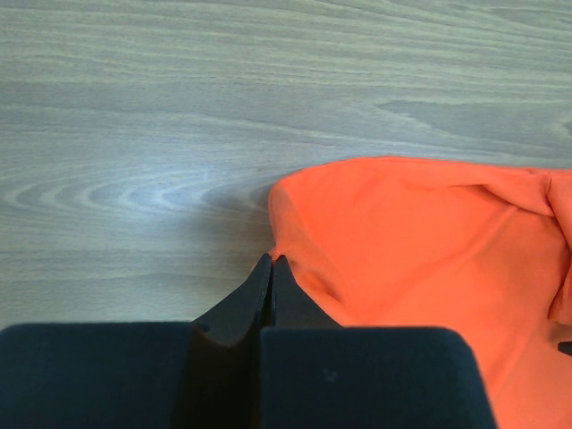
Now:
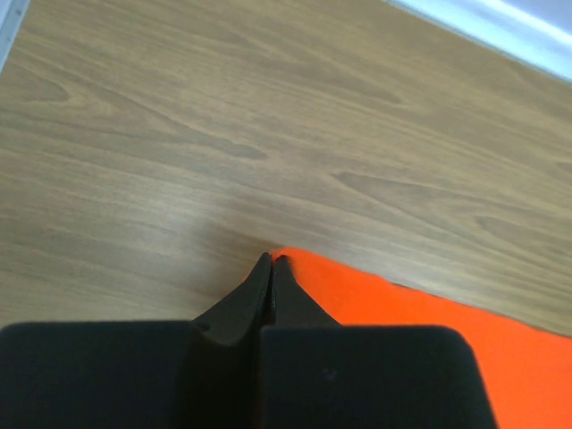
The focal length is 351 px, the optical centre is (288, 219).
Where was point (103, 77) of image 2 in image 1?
out of view
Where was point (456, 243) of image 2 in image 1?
[357, 16]
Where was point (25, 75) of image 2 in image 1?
out of view
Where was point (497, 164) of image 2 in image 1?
out of view
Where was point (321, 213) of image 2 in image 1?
[217, 12]
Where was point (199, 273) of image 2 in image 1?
[116, 92]
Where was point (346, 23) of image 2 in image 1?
out of view
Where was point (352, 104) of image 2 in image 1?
out of view
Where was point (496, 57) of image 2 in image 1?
out of view
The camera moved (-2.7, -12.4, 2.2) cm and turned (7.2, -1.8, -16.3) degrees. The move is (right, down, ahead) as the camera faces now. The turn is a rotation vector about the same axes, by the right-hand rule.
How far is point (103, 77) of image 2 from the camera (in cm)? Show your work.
Match in image 1: out of view, so can't triangulate
Estimated depth ≈ 23.0 cm
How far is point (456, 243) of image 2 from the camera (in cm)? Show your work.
Match in image 1: (357, 16)
Lens distortion: small
Without the rotation = (357, 16) rotated by (-7.2, 1.8, 16.3) degrees = (410, 96)
Parallax in y = 96 − 243 = -147 px
Pixels from centre = 96 − 219 = -123 px
Depth = (focal length × move down − pixels from centre × move ahead) / parallax = (351 × (-12.4) − (-123) × 2.2) / (-147) = (-4352.4 − (-270.6)) / (-147) = -4081.8 / (-147) = 27.8 cm
